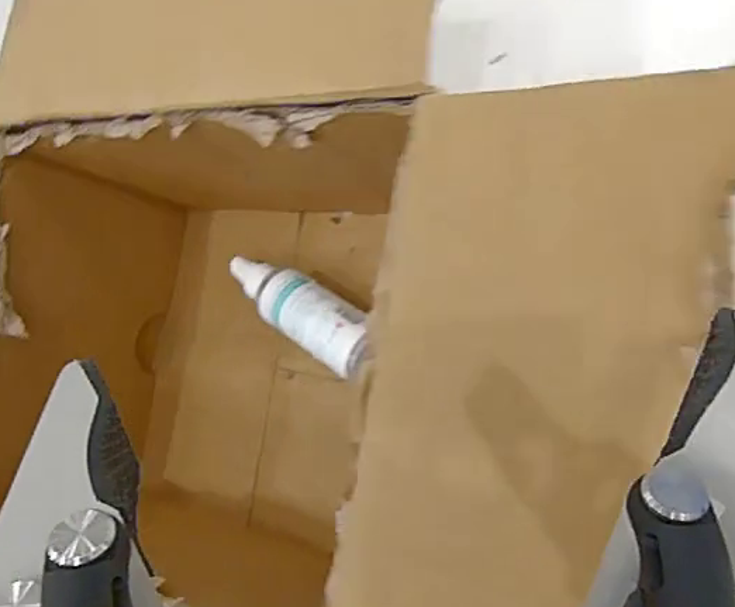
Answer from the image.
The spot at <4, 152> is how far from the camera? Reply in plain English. Relative to the camera, the spot at <4, 152> sits at a depth of 416 millimetres.
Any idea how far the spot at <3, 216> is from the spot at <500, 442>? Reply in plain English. Taking depth into account, the spot at <3, 216> and the spot at <500, 442> are 348 millimetres apart.
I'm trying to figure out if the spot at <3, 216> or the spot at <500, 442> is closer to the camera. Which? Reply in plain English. Of the spot at <3, 216> and the spot at <500, 442>, the shallower in depth is the spot at <500, 442>.
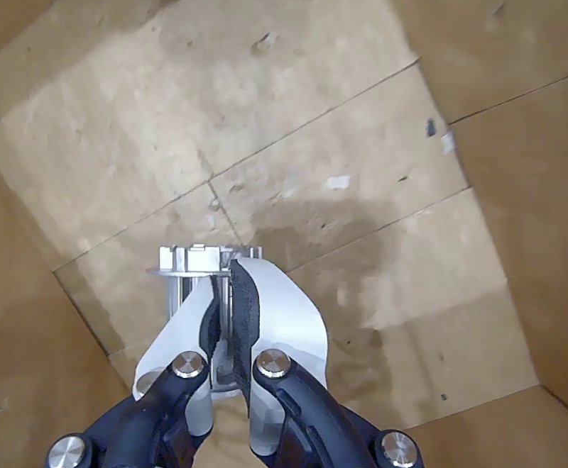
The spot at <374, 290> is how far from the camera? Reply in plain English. Relative to the camera, the spot at <374, 290> sits at a depth of 182 millimetres.
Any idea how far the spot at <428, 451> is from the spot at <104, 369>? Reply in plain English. Taking depth into account, the spot at <428, 451> and the spot at <104, 369> are 189 millimetres apart.
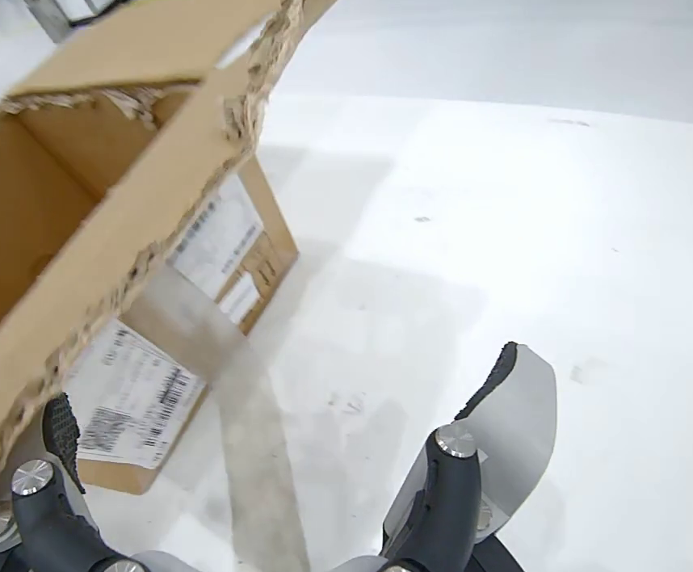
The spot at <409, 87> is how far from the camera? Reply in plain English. Relative to the camera, the spot at <409, 87> sits at a depth of 1642 millimetres.
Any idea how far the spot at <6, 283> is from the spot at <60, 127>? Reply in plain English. Taking depth into account, the spot at <6, 283> and the spot at <60, 127> are 185 millimetres apart.
